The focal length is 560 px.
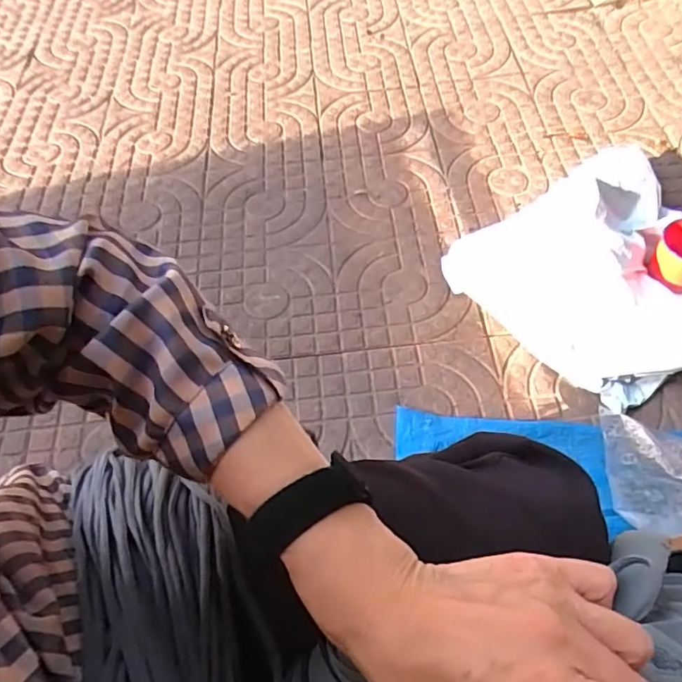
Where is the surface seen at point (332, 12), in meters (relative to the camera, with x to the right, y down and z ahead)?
(-0.021, -0.965, 1.738)

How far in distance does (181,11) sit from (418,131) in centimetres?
98.1

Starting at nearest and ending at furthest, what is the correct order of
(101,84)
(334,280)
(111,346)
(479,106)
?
(111,346), (334,280), (479,106), (101,84)

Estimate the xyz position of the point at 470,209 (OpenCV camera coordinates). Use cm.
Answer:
(26.2, -26.1, 113.7)

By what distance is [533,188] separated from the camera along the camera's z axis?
3.789 feet

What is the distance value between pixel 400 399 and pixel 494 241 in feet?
1.10

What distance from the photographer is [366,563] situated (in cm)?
23.3

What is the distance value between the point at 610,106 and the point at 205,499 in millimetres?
1343

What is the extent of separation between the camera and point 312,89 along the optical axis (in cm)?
144.2

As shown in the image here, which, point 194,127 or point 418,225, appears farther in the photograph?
point 194,127

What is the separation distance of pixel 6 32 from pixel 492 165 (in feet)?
5.17

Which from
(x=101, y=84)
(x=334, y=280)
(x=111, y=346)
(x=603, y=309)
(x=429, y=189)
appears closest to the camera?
(x=111, y=346)

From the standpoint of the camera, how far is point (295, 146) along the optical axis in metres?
1.32

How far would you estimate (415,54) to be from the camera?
1.50 m

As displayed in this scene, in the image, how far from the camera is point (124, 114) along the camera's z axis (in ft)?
4.85

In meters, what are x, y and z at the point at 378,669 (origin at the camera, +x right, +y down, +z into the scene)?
(0.015, 0.132, 0.217)

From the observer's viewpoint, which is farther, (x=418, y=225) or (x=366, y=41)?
(x=366, y=41)

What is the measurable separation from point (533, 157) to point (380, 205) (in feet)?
1.21

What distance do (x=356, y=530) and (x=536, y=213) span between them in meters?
0.90

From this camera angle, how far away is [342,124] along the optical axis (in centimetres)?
137.3

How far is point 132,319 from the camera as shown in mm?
251

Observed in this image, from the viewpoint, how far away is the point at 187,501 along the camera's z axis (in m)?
0.36
